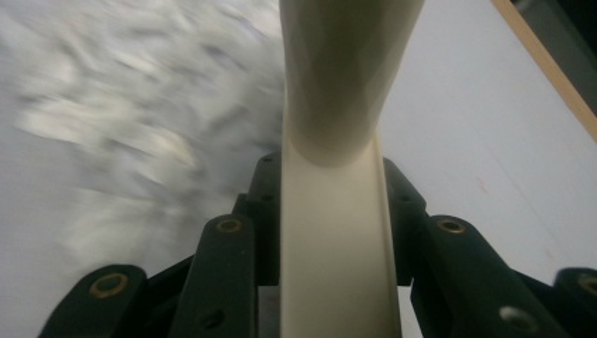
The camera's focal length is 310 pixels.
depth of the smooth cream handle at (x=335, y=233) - 3.0 in
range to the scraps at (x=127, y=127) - 5.1 in
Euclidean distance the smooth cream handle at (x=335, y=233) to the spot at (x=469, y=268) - 1.2 in
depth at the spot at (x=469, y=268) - 2.3 in
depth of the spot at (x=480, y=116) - 9.5 in
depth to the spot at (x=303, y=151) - 3.5 in
